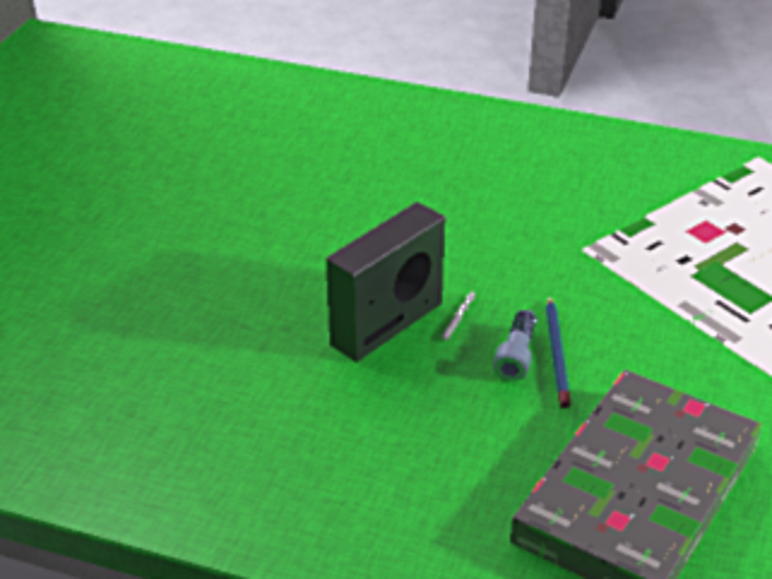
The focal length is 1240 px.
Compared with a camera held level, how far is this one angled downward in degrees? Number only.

38

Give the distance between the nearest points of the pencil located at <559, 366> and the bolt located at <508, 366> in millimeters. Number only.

11

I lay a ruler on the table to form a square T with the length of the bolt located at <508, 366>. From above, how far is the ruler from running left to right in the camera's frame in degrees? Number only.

16

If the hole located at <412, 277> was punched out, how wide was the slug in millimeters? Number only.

39

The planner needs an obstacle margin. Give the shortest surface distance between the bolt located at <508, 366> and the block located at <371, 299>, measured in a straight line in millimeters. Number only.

58

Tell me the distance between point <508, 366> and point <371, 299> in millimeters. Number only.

106

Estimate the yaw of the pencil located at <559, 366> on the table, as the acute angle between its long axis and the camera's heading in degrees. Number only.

0

